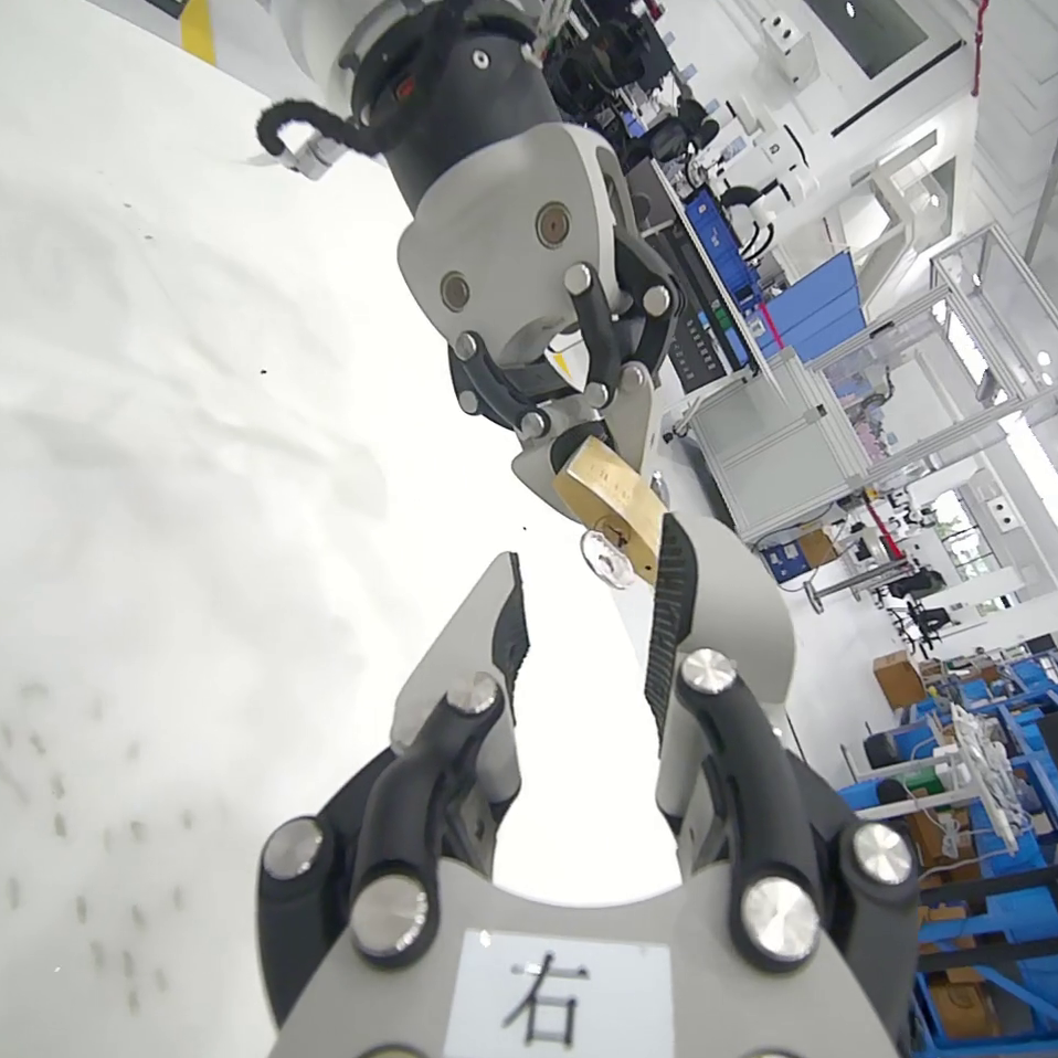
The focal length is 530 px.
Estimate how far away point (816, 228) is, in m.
4.948
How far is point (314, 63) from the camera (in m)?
0.145
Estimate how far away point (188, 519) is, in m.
0.251
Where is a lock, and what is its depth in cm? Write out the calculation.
Pixel: (613, 493)
Edges: (599, 531), (646, 482)
Size in the image = √((646 - 599)² + (531 - 482)²) = 68 px
Real size ≈ 2.2 cm
Distance from the camera = focal length × real size / size in the image = 530 × 2.2 / 68 = 17.1 cm
